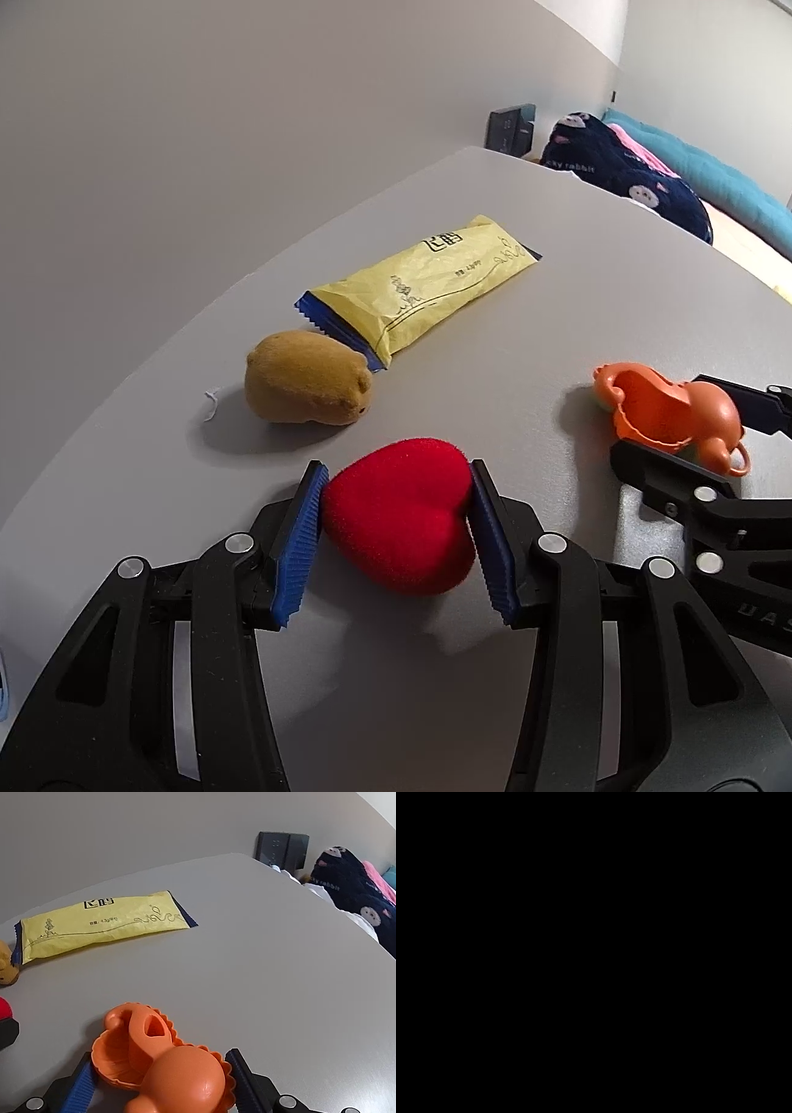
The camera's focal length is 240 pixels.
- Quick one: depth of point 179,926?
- 8.0 inches
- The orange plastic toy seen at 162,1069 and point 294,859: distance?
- 20.1 inches
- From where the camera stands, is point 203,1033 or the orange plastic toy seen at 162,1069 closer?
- The orange plastic toy seen at 162,1069
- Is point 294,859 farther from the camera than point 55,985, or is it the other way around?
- Point 294,859
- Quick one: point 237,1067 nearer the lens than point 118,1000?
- Yes
